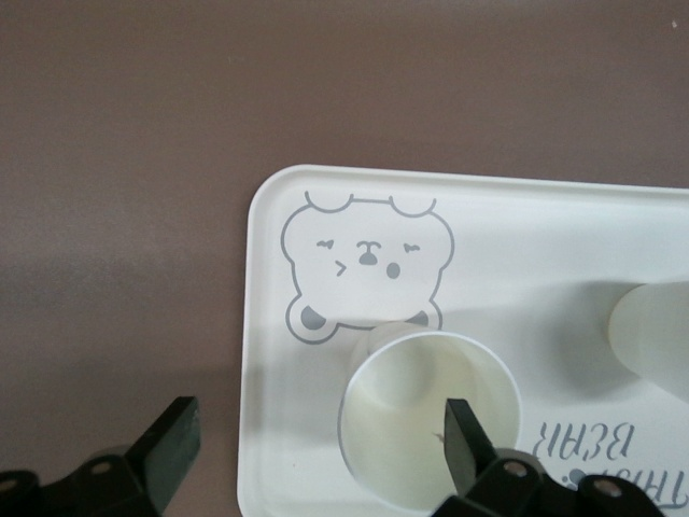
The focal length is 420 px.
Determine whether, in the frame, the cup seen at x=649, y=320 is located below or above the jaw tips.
Above.

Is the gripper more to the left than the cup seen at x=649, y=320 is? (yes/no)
Yes.

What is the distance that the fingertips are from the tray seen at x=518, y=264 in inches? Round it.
6 inches.

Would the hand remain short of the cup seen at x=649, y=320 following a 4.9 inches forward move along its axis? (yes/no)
No.

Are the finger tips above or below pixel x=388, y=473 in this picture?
Above.

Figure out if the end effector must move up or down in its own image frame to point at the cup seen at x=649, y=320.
Up.

